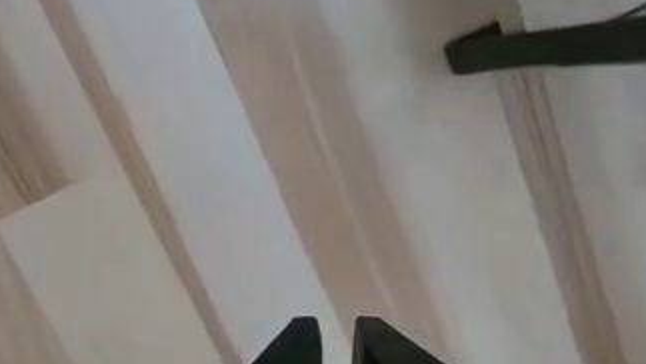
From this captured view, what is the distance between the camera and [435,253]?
246mm

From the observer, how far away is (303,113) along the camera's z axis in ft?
0.73

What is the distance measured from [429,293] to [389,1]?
0.11m

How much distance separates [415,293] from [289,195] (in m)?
0.06

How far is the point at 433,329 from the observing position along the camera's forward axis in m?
0.25

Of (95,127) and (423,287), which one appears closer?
(95,127)

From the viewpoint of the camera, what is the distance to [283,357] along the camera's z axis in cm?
8.7

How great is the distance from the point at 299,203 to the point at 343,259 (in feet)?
0.09

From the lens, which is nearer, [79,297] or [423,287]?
[79,297]

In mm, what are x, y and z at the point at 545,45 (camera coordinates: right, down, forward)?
(62, -38, 193)

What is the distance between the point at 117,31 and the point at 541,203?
0.547 feet

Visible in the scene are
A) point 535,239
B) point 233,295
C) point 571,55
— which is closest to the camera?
point 571,55

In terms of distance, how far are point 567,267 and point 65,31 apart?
8.05 inches

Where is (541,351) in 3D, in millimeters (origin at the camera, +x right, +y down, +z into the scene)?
(88, 69, 268)

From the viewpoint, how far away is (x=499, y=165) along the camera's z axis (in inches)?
9.85

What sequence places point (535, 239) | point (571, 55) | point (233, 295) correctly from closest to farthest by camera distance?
point (571, 55) < point (233, 295) < point (535, 239)

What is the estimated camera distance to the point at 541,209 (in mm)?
259

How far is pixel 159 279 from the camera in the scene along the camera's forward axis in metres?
0.21

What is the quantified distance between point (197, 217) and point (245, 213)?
16 mm

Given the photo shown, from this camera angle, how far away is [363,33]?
227 mm

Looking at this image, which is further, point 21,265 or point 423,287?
point 423,287

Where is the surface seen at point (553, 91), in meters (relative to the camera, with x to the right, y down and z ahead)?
(0.085, -0.033, 0.254)

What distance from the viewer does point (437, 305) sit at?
0.818 ft
